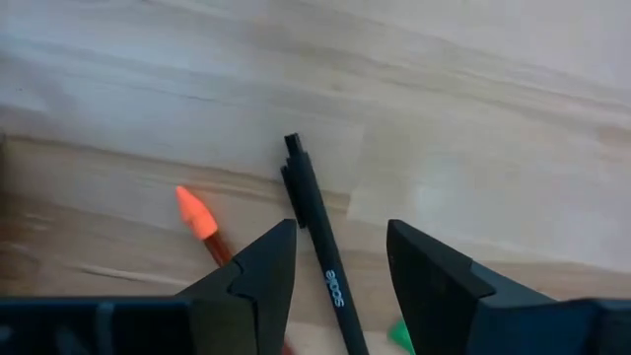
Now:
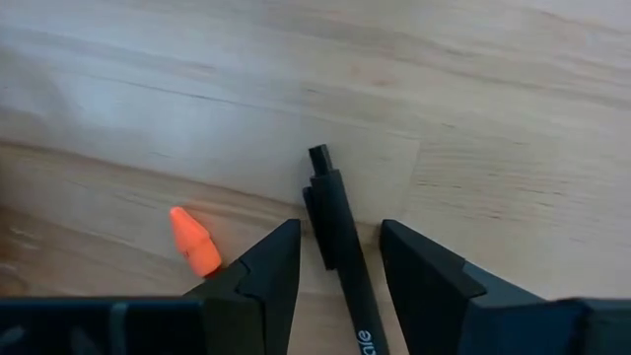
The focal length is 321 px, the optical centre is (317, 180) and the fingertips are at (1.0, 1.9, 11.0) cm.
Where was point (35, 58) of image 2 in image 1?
[40, 64]
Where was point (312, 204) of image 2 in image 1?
[288, 179]
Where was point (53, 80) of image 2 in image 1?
[59, 83]
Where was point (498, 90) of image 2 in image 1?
[417, 93]
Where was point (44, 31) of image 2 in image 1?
[48, 40]
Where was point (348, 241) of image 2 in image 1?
[316, 207]
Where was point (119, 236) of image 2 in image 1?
[127, 213]
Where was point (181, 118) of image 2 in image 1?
[178, 115]
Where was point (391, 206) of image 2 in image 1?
[346, 177]
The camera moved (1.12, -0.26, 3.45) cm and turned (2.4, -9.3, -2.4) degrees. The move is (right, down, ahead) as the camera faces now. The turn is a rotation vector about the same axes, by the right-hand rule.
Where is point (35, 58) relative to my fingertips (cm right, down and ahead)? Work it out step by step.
Same point in image 1: (40, 64)
Lens distortion: small
Corrected for the turn = (40, 64) rotated by (-2.4, 9.3, 2.4) degrees = (127, 82)
Parallax in x = 127 - 35 = 92 px
Pixels from centre = 127 - 317 = -190 px
Depth = (focal length × move right - pixels from centre × move ahead) / parallax = (321 × 1.12 - (-190) × 3.45) / 92 = (359.52 - (-655.5)) / 92 = 1015.02 / 92 = 11.0 cm
Right of the camera ≈ -9.8 cm
Down from the camera ≈ -4.3 cm
Offset = (right, down, depth) - fingertips = (-9.8, -4.3, 11.0) - (1.0, 1.9, 11.0) = (-10.8, -6.2, 0.0) cm
Between the fingers? no
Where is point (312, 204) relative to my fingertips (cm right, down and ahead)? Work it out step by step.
Same point in image 1: (288, 179)
Lens distortion: small
Corrected for the turn = (288, 179) rotated by (-2.4, 9.3, 2.4) degrees = (340, 192)
Parallax in x = 340 - 312 = 28 px
Pixels from centre = 340 - 317 = 23 px
Depth = (focal length × move right - pixels from centre × move ahead) / parallax = (321 × 1.12 - 23 × 3.45) / 28 = (359.52 - 79.35) / 28 = 280.17 / 28 = 10.0 cm
Right of the camera = (x - centre x) × depth / focal length = (312 - 317) × 10.0 / 321 = -0.2 cm
Down from the camera = (y - centre y) × depth / focal length = (204 - 180) × 10.0 / 321 = 0.7 cm
Offset = (right, down, depth) - fingertips = (-0.2, 0.7, 10.0) - (1.0, 1.9, 11.0) = (-1.2, -1.2, -1.0) cm
Between the fingers? maybe
